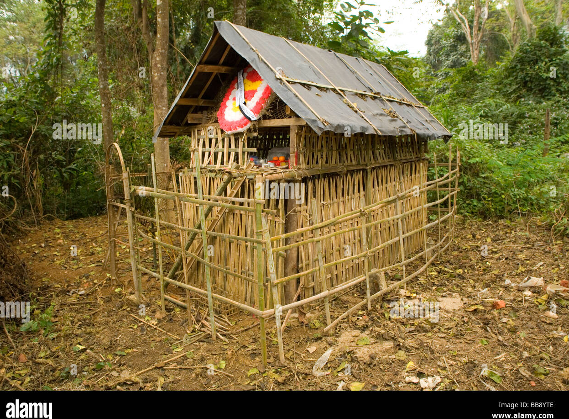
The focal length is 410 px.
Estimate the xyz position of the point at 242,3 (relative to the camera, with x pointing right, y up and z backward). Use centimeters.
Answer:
(-103, 508, -1010)

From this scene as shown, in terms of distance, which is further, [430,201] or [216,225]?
[430,201]

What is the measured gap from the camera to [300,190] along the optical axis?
550cm

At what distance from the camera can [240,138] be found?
5885mm

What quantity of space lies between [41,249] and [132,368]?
5263 millimetres

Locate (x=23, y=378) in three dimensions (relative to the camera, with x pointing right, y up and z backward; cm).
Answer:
(-284, -183, -439)

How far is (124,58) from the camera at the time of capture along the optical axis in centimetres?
1180

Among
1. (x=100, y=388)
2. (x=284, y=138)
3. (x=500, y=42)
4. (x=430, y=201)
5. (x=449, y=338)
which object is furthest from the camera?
(x=500, y=42)

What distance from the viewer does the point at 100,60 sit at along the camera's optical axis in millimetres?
10072

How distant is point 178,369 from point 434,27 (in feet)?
95.3

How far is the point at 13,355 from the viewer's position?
15.7 ft

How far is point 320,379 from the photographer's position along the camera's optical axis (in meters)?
4.20

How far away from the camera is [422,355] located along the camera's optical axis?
15.1ft

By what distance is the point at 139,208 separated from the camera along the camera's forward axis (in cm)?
752

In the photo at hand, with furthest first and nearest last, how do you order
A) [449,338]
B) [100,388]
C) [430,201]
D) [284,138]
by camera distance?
[430,201] > [284,138] > [449,338] > [100,388]

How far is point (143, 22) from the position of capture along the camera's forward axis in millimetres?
8874

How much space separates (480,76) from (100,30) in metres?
16.2

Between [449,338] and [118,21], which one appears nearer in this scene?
[449,338]

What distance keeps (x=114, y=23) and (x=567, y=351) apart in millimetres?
13355

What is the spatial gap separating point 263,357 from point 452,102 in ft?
56.3

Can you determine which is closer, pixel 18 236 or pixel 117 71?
pixel 18 236

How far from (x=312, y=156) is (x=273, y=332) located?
95.8 inches

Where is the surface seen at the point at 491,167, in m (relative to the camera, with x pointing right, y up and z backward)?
(5.46, 1.11, -10.83)
